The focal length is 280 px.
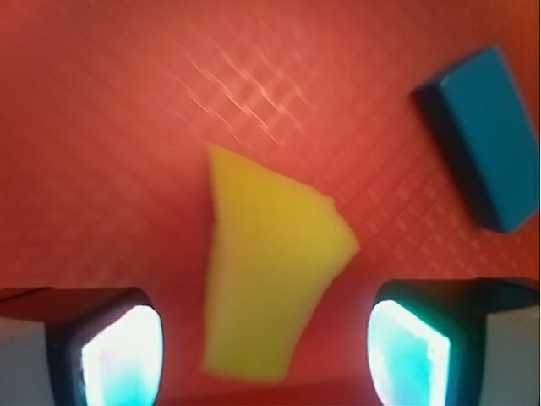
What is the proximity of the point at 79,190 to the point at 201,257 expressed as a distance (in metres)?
0.05

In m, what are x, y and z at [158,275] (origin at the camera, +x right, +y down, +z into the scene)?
(-0.035, 0.024, 0.099)

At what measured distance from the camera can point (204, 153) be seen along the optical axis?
9.5 cm

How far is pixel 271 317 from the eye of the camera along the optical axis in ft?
0.24

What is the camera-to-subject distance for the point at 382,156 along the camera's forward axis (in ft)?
0.33

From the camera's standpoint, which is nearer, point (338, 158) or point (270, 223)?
point (270, 223)

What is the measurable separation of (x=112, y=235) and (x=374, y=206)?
95 millimetres

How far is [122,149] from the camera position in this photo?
92mm

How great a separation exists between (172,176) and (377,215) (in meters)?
0.07

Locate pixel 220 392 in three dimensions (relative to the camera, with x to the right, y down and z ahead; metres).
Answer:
(-0.015, 0.074, 0.109)

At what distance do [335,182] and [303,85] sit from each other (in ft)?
0.12

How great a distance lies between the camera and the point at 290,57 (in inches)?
3.66

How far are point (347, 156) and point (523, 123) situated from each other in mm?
63

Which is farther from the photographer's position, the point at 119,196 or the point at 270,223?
the point at 119,196

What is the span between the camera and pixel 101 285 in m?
0.10

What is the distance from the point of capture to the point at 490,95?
8.4cm

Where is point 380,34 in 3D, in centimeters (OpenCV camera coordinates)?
(4.4, -6.1, 9.4)

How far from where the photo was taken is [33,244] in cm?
9.4

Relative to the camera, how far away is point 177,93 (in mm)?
91
